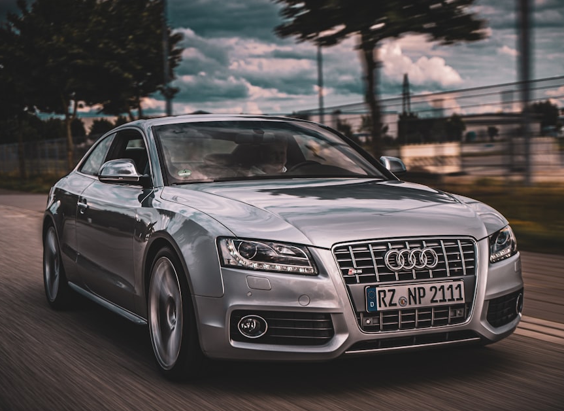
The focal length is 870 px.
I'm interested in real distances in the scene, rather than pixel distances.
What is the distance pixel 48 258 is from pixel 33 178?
131 feet

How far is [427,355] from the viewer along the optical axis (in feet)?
16.9

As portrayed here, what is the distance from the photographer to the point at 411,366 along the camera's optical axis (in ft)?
16.1

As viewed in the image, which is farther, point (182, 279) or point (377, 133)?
point (377, 133)

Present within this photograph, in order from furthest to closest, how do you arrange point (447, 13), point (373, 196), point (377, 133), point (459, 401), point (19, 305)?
point (377, 133) > point (447, 13) > point (19, 305) > point (373, 196) > point (459, 401)

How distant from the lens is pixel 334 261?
4.27m

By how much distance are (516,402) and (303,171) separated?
234 cm

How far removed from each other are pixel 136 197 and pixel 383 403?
7.31 ft

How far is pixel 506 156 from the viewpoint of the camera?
14.4m

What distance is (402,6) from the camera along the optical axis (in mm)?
11342

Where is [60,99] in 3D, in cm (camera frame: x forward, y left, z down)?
(3467, 873, -419)

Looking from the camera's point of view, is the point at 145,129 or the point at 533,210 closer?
the point at 145,129

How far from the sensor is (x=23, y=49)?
34.3 m

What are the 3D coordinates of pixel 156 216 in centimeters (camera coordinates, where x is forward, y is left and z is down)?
(508, 73, 7)

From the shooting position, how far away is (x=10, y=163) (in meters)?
55.8

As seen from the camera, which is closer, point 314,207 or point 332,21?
point 314,207

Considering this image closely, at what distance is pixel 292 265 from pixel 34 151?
4479cm

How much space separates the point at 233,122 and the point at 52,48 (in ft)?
88.7

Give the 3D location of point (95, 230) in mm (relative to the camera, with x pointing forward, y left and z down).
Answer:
(6193, 1320, 178)

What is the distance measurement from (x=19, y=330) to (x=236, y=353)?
2472 millimetres

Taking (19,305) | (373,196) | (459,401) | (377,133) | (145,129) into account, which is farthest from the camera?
(377,133)

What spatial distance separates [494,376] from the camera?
4.66 meters

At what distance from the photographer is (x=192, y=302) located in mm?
4515
